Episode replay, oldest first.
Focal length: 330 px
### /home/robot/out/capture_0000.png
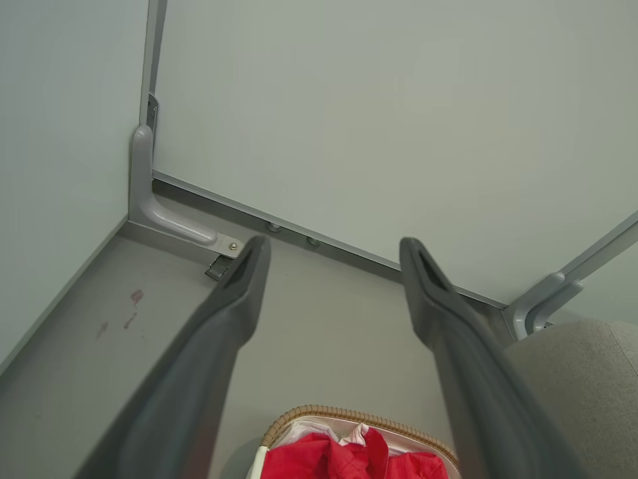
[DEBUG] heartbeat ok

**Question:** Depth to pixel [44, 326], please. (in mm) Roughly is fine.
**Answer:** around 466 millimeters

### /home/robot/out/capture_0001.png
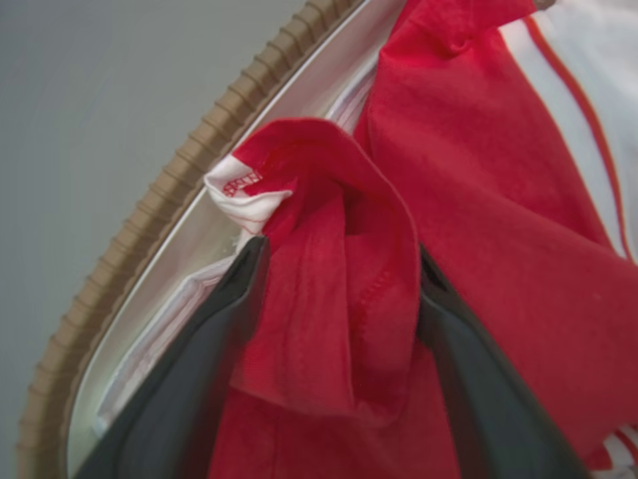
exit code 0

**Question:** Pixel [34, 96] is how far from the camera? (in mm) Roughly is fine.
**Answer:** around 276 millimeters

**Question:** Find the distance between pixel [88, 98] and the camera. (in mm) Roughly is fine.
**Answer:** around 273 millimeters

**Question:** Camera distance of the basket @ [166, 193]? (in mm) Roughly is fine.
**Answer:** around 97 millimeters

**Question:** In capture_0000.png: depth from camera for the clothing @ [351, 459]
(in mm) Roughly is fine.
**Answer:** around 383 millimeters

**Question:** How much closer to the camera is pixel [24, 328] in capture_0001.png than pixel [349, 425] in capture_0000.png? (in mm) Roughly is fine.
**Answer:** 167 millimeters

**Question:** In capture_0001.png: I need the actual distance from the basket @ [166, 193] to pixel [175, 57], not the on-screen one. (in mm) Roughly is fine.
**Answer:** around 241 millimeters

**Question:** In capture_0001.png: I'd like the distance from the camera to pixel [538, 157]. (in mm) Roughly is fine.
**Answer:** around 104 millimeters

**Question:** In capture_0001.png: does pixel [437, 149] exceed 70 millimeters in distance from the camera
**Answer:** yes

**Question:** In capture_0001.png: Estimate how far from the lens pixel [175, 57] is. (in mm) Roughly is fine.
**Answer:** around 274 millimeters

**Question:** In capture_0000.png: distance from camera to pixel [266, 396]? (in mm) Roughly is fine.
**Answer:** around 531 millimeters

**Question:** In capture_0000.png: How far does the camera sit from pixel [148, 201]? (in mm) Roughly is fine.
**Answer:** around 539 millimeters

